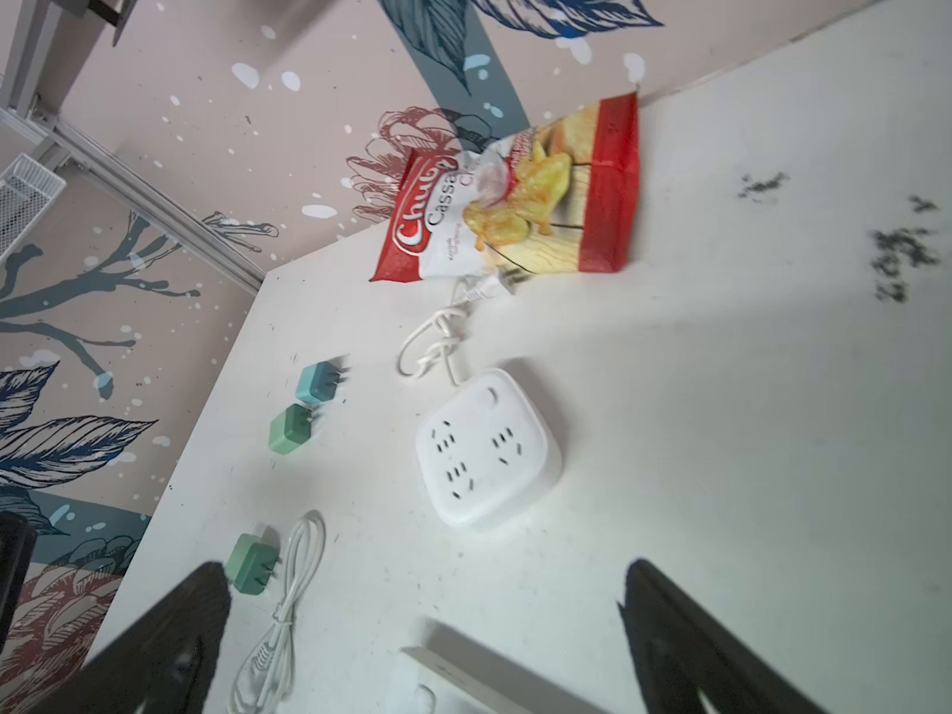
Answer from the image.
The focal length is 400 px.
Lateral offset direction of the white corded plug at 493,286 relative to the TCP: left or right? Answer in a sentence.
The white corded plug at 493,286 lies to the gripper's right.
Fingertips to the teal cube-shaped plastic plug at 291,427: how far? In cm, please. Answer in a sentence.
The separation between the fingertips and the teal cube-shaped plastic plug at 291,427 measures 40.0 cm.
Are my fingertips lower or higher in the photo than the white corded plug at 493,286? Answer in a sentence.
In the photo, the fingertips appear lower than the white corded plug at 493,286.
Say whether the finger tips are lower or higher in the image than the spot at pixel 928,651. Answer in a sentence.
In the image, the finger tips appear higher than the spot at pixel 928,651.
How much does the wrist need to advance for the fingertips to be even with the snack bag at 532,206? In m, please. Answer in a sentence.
Looking down the gripper's axis, the fingertips are behind the snack bag at 532,206 by 0.338 m.
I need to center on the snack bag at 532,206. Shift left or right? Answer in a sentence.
For alignment with the snack bag at 532,206, the direction of travel is right.
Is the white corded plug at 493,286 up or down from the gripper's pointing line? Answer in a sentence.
In the gripper's own frame, pointing straight at the white corded plug at 493,286 requires the gripper to move down.
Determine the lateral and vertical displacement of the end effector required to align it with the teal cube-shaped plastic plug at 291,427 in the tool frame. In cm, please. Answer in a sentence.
To line the gripper up with the teal cube-shaped plastic plug at 291,427 in its own frame, it should move 15.1 cm to the left and 19.5 cm down.
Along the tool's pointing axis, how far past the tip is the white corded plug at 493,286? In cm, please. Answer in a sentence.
Along where the gripper points, the separation between its tips and the white corded plug at 493,286 is 30.2 cm.
